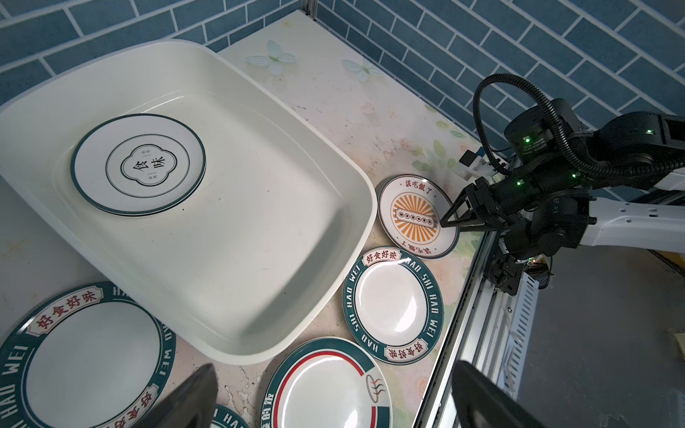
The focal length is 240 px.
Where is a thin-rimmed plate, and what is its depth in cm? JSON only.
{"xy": [326, 387], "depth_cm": 34.7}
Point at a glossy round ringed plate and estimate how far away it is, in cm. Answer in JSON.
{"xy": [393, 309], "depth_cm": 41.7}
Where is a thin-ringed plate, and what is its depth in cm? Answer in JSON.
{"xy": [139, 158], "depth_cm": 38.9}
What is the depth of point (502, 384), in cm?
41.5
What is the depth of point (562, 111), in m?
0.31
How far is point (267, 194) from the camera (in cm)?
43.0
